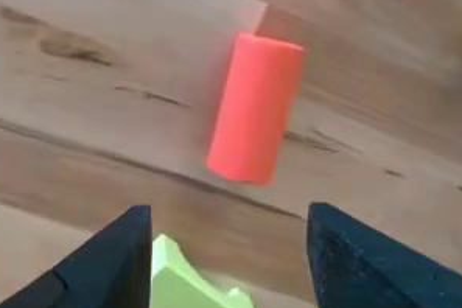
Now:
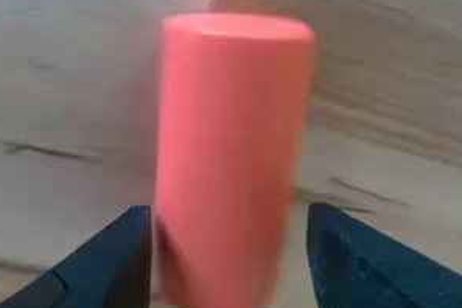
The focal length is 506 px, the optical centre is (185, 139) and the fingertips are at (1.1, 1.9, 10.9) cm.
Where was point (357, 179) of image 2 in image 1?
[325, 131]
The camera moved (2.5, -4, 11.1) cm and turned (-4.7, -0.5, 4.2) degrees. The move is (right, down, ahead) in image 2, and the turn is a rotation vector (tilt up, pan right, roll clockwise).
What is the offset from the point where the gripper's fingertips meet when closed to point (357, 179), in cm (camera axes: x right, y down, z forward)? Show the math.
In image 1: (325, 131)
Lens distortion: small
Corrected for the turn = (325, 131) rotated by (4.7, 0.5, -4.2) degrees = (328, 79)
Shift in y = 79 − 179 = -100 px
Pixels from centre = 79 − 139 = -60 px
Depth = (focal length × move down − pixels from centre × move ahead) ÷ shift = (506 × (-4) − (-60) × 11.1) ÷ (-100) = (-2024 − (-666)) ÷ (-100) = -1358 ÷ (-100) = 13.6 cm
Right of the camera = (x − centre x) × depth ÷ focal length = (357 − 185) × 13.6 ÷ 506 = 4.6 cm
Down from the camera = (y − centre y) × depth ÷ focal length = (179 − 139) × 13.6 ÷ 506 = 1.1 cm
Offset = (right, down, depth) − fingertips = (4.6, 1.1, 13.6) − (1.1, 1.9, 10.9) = (3.5, -0.8, 2.7) cm
Between the fingers? no
